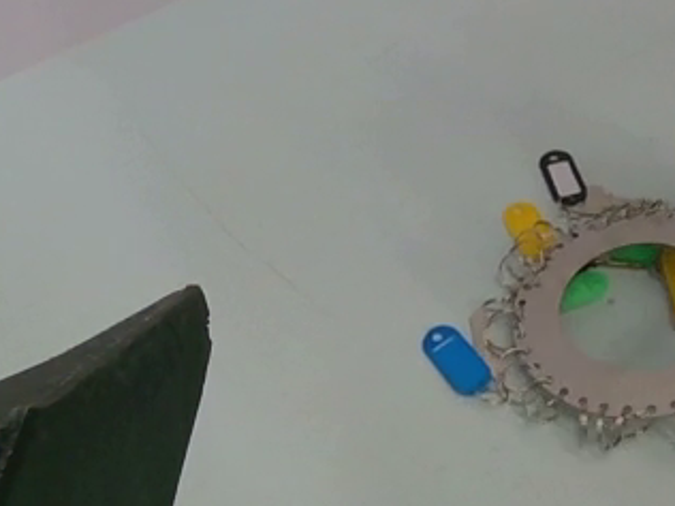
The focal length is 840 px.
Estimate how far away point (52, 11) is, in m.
0.633
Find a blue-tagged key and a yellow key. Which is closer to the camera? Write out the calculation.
Blue-tagged key: pixel (447, 351), depth ~ 45.3 cm
Yellow key: pixel (528, 229), depth ~ 50.8 cm
Compare the depths: 45.3 < 50.8
Closer: blue-tagged key
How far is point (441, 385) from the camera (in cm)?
44.5
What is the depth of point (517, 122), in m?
0.573
